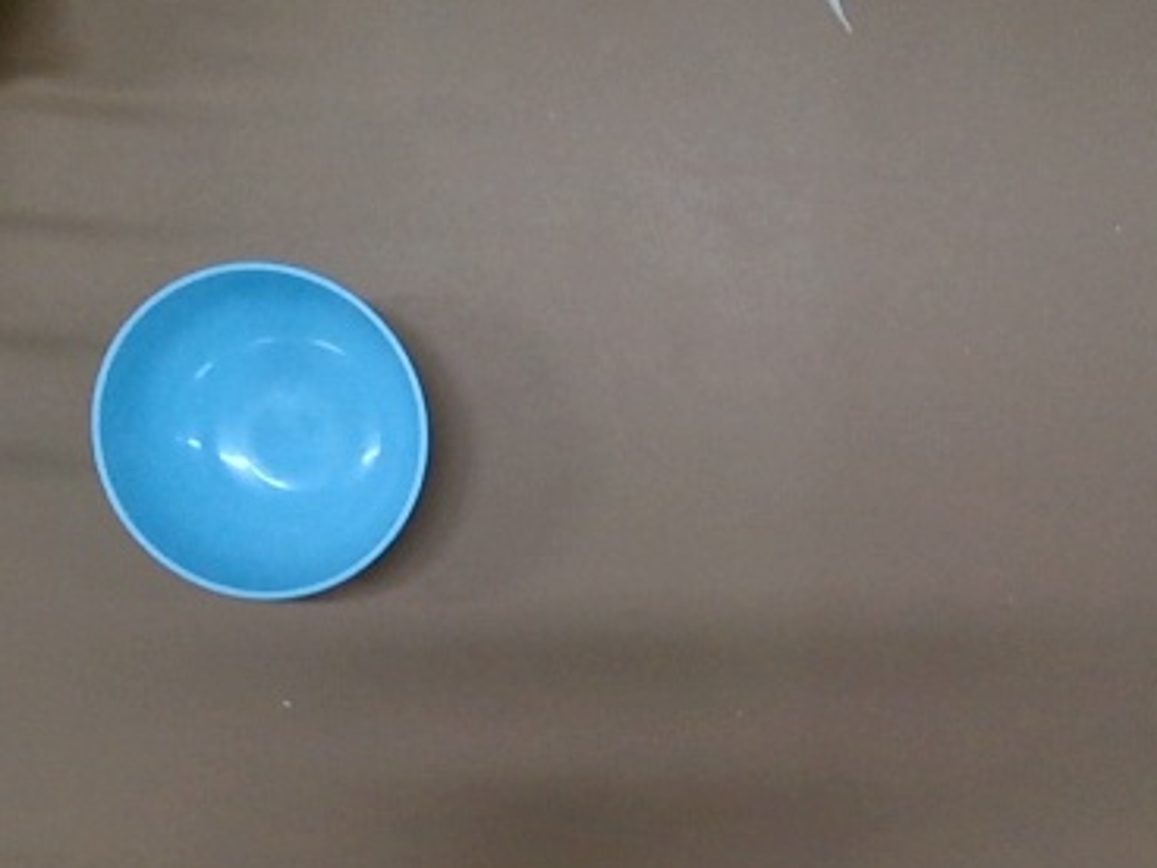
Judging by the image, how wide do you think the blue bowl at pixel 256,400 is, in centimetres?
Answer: 13.5 centimetres
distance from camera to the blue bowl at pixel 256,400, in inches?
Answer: 20.4 inches
